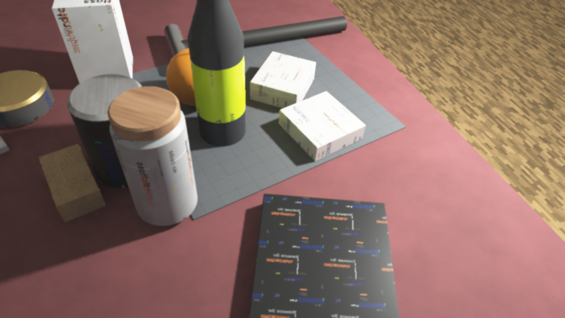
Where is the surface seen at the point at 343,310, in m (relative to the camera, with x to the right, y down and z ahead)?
(0.054, 0.135, 0.377)

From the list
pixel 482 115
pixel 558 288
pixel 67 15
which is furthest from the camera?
pixel 482 115

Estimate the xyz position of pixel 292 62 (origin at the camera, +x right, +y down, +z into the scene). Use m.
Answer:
(0.015, -0.140, 0.615)

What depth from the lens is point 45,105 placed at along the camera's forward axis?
1.811ft

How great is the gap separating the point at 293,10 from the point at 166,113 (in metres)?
0.506

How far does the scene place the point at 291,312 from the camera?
373 mm

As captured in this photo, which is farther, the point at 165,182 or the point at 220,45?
the point at 220,45

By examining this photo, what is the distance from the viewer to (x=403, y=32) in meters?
1.957

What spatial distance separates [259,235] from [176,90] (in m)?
0.235

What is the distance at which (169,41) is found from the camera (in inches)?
25.87

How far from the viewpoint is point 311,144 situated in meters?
0.515

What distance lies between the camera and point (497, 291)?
41.7 centimetres

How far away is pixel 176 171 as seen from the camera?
0.395 metres

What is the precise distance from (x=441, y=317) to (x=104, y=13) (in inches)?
20.32

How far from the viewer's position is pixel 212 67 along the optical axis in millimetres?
447

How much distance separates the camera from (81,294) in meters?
0.395

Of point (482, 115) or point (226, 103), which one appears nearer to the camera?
point (226, 103)

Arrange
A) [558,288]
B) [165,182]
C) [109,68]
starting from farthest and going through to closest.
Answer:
[109,68] > [558,288] > [165,182]

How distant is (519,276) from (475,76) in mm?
1494

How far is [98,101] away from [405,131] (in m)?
0.382

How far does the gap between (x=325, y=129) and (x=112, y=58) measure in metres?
0.307

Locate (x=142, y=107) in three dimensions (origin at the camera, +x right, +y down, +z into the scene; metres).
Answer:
(-0.121, -0.045, 0.366)
